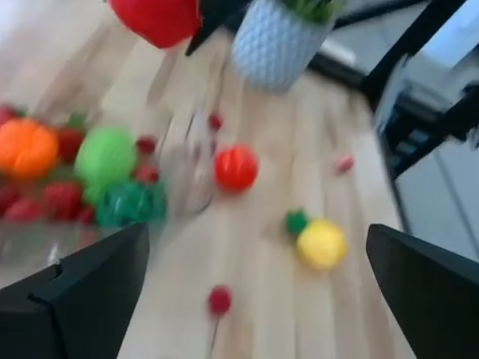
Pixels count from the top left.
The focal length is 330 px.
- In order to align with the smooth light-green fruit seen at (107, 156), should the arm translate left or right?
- Going by the photo, left.
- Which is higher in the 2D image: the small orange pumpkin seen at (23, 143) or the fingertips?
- In the 2D image, the small orange pumpkin seen at (23, 143) appears higher than the fingertips.
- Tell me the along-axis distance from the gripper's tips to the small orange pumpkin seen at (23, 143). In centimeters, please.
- The small orange pumpkin seen at (23, 143): 17.1 cm.
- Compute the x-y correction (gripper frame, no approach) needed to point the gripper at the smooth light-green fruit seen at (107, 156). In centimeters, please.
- It's 12.1 cm to the left and 2.4 cm down.
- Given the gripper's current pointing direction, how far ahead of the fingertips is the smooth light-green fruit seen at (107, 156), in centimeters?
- 18.6 cm in the pointing direction.
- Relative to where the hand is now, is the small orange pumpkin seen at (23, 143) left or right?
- Left, no doubt.
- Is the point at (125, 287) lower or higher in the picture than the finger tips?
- The point at (125, 287) is lower in the picture.
